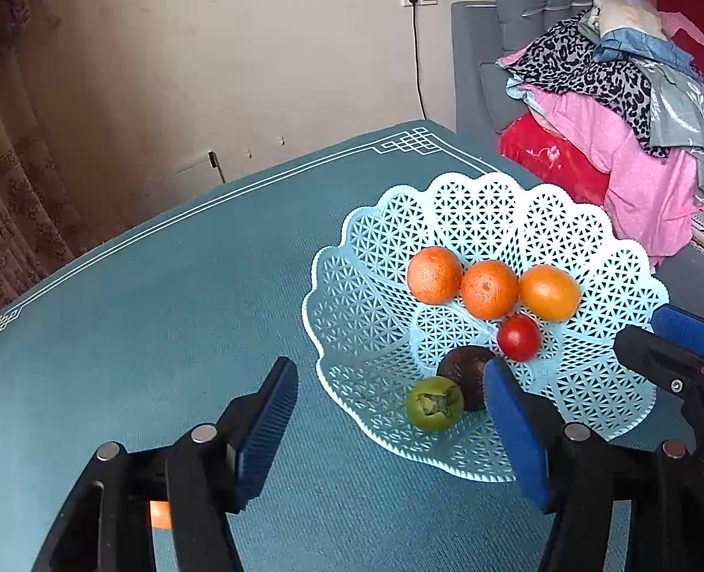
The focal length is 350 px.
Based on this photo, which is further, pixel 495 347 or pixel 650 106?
pixel 650 106

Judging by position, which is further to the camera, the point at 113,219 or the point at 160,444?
the point at 113,219

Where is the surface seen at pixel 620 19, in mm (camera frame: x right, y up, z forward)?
(915, 944, 693)

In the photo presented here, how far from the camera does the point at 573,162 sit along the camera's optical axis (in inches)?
41.13

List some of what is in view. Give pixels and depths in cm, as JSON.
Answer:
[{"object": "green tomato", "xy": [433, 404], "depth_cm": 15.6}, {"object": "teal-clothed table", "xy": [133, 312], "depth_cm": 29.2}, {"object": "basket", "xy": [368, 254], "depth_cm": 24.2}]

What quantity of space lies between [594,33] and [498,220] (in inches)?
52.02

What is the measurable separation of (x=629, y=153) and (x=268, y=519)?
48.23 inches

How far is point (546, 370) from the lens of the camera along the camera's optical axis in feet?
0.631

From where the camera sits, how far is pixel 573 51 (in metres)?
0.975

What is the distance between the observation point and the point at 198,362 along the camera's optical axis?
0.245 m

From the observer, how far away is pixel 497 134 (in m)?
1.356

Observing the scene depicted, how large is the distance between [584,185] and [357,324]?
3.927 feet

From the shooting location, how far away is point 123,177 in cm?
109.0

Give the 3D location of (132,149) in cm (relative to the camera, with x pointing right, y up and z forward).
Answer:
(-81.9, 48.5, 104.8)

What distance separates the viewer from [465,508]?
0.154 m

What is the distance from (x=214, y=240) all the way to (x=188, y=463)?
0.313m

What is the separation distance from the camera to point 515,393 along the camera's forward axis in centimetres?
9.0

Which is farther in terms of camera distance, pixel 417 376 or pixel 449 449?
pixel 417 376
